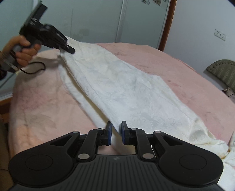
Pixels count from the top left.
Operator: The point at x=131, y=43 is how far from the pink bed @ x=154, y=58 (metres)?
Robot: 0.752 m.
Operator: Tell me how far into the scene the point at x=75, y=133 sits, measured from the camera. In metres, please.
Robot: 0.085 m.
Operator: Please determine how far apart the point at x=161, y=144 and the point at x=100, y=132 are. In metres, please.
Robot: 0.054 m.
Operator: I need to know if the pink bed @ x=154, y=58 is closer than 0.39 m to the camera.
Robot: No.
